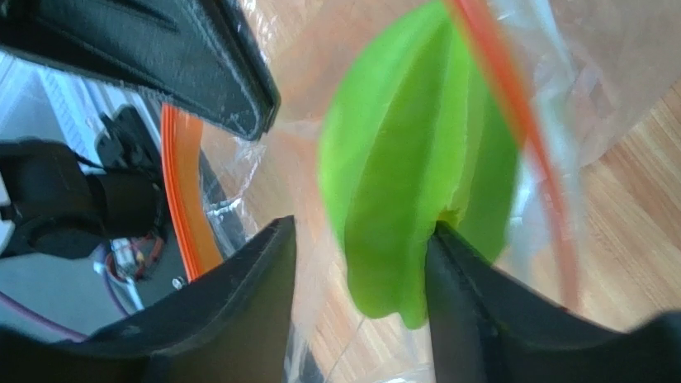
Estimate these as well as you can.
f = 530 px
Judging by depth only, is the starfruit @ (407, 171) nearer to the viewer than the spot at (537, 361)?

No

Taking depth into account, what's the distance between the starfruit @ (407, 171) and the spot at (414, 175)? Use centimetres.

0.2

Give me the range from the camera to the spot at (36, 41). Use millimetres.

147

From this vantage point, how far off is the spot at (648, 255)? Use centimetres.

28.6

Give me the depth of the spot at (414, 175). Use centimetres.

12.4

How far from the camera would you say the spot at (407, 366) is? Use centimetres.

37.6

